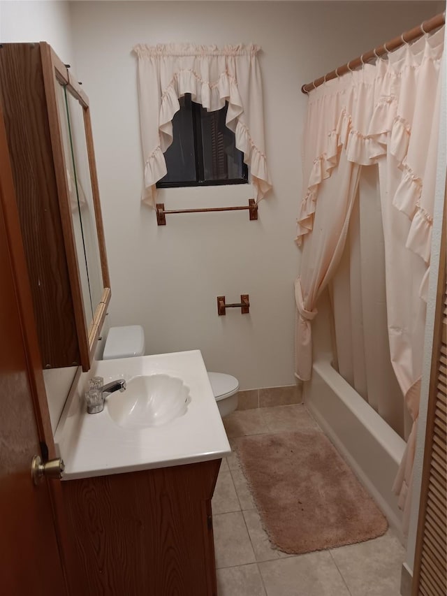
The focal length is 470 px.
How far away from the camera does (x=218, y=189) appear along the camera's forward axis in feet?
9.45

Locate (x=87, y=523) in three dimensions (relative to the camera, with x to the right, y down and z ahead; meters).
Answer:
(-0.40, 0.67, 1.40)

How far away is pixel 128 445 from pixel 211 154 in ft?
6.56

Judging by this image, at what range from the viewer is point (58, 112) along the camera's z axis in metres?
1.25

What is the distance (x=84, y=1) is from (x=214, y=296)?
1809 mm

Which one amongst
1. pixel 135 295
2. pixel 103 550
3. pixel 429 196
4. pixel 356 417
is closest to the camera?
pixel 103 550

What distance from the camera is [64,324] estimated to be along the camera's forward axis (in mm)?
1321

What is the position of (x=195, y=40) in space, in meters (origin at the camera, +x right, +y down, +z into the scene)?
(-0.16, -1.46, 2.67)

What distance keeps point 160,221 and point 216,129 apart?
2.19 ft

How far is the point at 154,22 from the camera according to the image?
2.61 metres

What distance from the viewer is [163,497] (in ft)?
4.65

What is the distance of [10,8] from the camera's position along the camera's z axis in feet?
4.49

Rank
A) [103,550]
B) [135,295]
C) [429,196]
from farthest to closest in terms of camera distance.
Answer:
[135,295], [429,196], [103,550]

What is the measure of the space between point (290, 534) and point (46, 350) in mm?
1479

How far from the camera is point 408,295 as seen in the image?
1874 millimetres

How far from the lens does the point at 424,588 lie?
5.45ft

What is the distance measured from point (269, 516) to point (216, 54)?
2.49m

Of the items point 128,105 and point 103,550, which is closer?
point 103,550

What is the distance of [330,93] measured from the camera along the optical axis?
248 centimetres

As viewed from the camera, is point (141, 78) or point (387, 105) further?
point (141, 78)

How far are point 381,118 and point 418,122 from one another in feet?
0.88

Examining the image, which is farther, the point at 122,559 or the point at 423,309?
the point at 423,309

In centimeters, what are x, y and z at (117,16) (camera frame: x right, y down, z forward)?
(-58, -155, 257)
